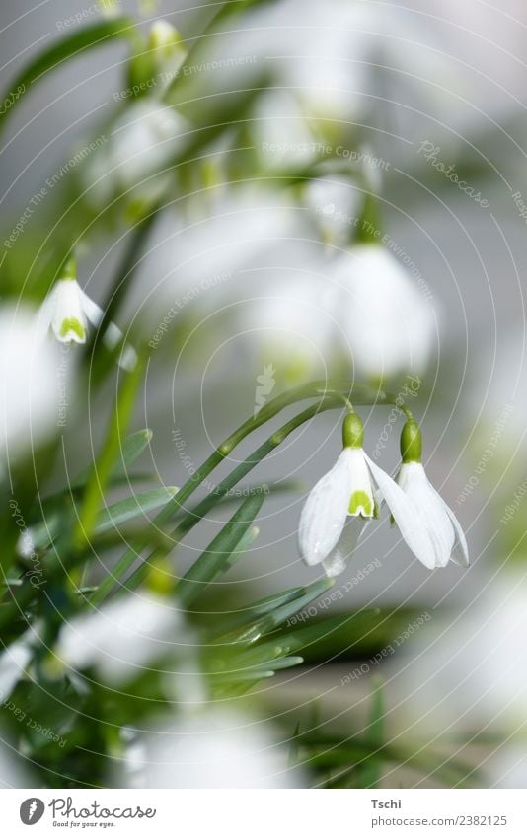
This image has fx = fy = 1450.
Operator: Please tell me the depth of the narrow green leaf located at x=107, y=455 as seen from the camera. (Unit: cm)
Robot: 26.8 centimeters
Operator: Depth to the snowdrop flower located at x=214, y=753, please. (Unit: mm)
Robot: 282 millimeters
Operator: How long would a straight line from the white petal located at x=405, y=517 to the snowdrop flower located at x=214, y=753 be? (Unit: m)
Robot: 0.068 meters
